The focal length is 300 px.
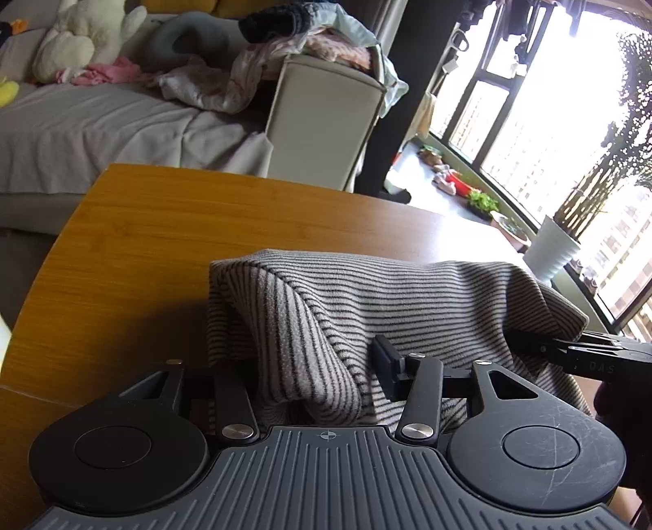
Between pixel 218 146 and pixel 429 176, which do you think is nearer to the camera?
pixel 218 146

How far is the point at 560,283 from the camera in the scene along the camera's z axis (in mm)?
1600

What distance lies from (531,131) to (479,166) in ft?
2.22

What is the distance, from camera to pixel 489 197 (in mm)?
2220

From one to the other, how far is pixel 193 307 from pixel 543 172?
268.1 centimetres

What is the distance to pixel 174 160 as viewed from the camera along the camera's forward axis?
1.960 feet

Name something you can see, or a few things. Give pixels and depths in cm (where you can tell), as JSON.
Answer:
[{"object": "honey-coloured wooden table", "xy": [163, 245], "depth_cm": 20.8}, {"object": "grey-and-black striped knit garment", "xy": [408, 302]}]

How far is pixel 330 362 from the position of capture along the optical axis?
112 millimetres

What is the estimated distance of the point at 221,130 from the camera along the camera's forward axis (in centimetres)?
61.8

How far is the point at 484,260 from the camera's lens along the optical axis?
0.37m

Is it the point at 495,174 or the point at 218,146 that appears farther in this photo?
the point at 495,174

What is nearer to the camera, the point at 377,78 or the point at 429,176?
the point at 377,78

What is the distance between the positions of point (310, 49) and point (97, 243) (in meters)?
0.63

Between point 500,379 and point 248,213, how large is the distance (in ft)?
0.80

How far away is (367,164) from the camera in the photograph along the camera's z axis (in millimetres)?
1266

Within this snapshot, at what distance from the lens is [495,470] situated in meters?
0.04

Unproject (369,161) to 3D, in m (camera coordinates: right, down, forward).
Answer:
(0.185, -0.466, 1.256)

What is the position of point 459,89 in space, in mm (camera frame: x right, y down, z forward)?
(1538, -2099, 2871)
